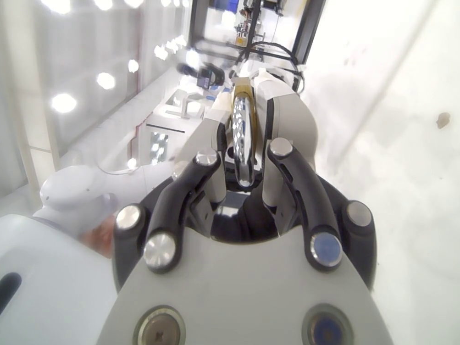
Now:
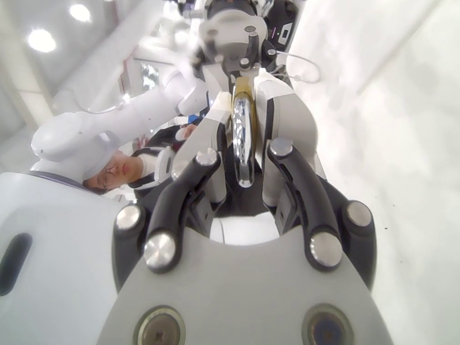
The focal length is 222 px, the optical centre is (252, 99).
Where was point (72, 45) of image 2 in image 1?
[91, 109]
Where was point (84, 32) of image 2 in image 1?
[105, 98]
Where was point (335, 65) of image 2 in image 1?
[324, 131]
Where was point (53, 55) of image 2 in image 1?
[71, 116]
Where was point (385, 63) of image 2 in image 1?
[360, 126]
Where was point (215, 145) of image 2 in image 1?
on the gripper
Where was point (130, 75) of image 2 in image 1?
[140, 140]
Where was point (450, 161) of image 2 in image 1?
[416, 211]
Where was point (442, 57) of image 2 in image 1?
[400, 119]
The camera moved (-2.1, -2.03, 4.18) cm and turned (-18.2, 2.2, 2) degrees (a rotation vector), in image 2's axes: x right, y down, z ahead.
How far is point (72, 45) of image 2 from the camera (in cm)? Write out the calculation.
Same point in image 1: (91, 109)
Lens distortion: too large to triangulate
Depth ≈ 364.0 cm
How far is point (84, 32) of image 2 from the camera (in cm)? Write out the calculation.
Same point in image 1: (105, 98)
Lens distortion: too large to triangulate
Depth ≈ 385.2 cm
